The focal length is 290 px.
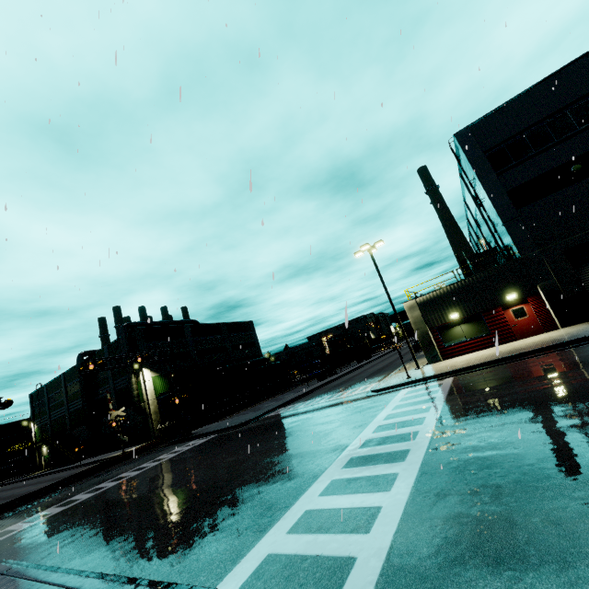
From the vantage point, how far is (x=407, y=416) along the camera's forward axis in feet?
37.4

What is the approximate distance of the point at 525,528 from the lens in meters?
4.09

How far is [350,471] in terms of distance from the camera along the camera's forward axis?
801 centimetres

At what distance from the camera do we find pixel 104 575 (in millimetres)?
6656

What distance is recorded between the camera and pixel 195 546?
22.2 feet

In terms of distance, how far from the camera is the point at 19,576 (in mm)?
7652

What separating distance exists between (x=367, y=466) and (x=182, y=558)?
190 inches

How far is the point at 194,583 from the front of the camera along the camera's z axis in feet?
17.7

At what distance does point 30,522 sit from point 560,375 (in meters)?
24.9

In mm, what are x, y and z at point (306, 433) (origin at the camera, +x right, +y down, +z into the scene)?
(597, 6695, 14141)

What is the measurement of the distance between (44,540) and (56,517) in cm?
404

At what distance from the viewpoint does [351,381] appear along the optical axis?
103 ft

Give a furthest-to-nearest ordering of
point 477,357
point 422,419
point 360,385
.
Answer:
point 360,385
point 477,357
point 422,419

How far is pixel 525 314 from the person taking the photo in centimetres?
1916

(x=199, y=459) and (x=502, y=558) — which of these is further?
(x=199, y=459)

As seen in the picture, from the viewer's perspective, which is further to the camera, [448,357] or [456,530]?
[448,357]

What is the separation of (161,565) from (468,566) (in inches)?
246

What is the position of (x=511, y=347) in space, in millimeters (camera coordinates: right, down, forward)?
(12787, 3122, 17375)

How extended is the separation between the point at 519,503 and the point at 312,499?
4329 mm

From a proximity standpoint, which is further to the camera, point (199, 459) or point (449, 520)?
point (199, 459)

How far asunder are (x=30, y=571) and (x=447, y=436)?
38.2 ft

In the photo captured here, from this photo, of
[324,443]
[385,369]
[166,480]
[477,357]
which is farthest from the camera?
[385,369]

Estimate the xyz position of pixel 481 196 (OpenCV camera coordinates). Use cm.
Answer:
(1505, -788, 2367)
